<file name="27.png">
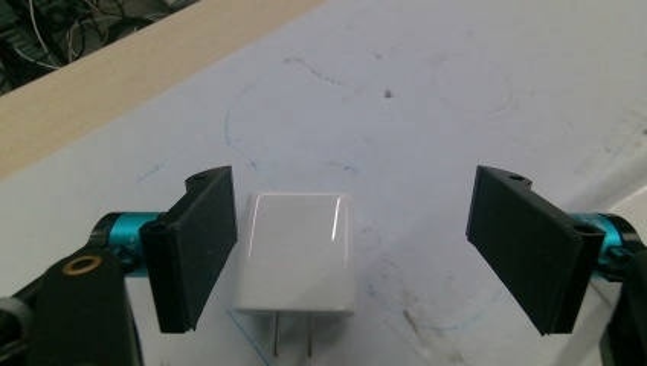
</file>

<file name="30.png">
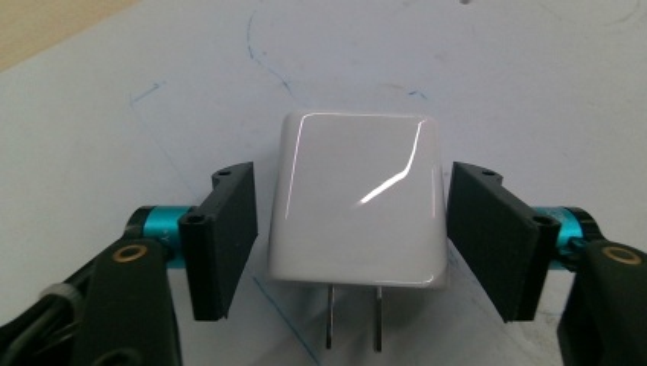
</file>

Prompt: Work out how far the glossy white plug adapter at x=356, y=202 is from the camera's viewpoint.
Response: Estimated at 8.5 cm.

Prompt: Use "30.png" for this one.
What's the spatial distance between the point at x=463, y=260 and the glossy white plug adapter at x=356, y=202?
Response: roughly 3.6 cm

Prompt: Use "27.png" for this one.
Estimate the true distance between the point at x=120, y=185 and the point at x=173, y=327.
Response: I'd say 13.1 cm.

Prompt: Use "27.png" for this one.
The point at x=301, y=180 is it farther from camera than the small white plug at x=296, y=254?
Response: Yes

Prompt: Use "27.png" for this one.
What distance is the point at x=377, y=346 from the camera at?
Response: Depth: 13.6 cm.

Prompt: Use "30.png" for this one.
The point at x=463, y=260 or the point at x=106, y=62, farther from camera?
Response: The point at x=106, y=62 is further.

